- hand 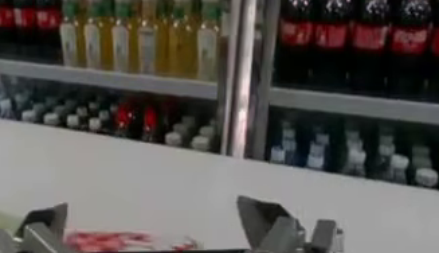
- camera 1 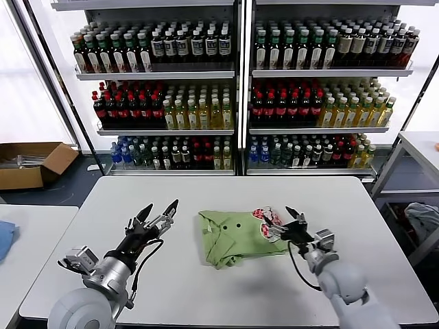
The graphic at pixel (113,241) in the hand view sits 34.1 centimeters from the camera.
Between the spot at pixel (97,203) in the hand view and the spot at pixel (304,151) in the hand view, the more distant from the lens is the spot at pixel (304,151) in the hand view.
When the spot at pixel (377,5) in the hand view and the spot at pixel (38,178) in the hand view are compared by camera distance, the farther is the spot at pixel (377,5) in the hand view.
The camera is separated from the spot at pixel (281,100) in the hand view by 99.2 centimeters.
